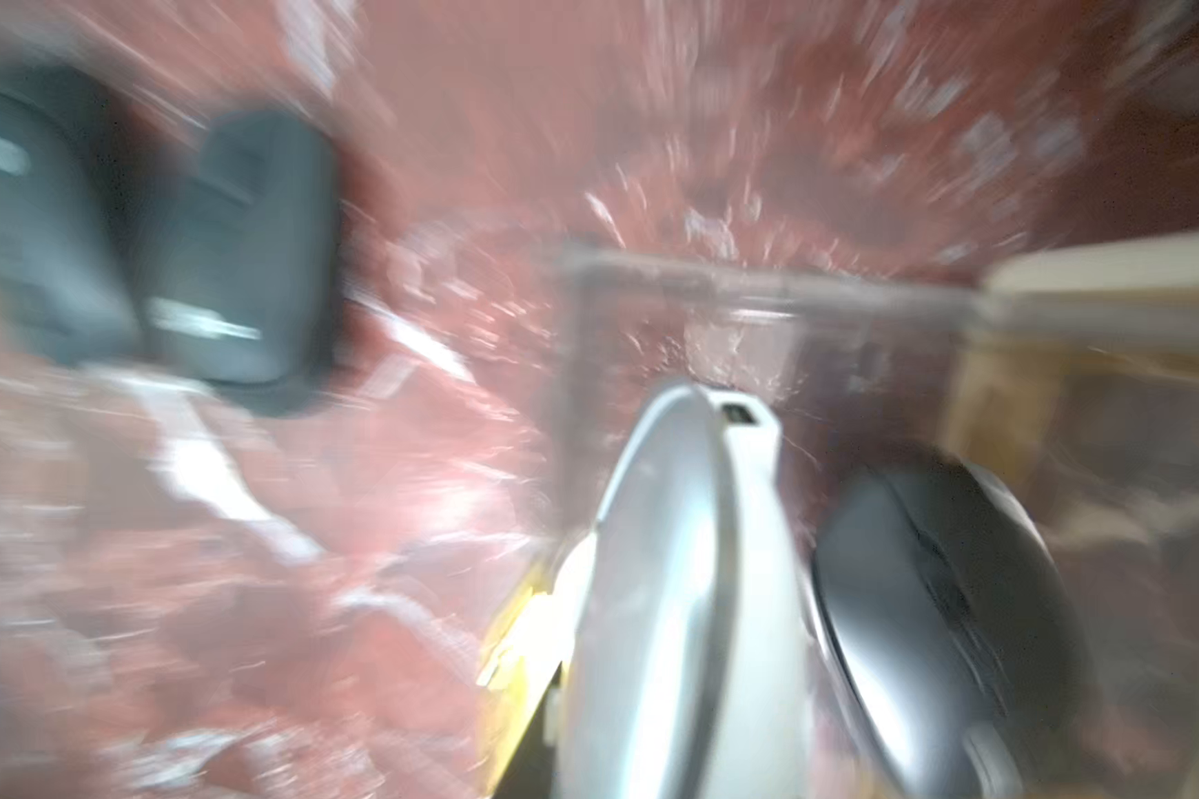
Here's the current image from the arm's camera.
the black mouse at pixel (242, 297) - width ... 6.2 cm
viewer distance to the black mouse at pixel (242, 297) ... 15.2 cm
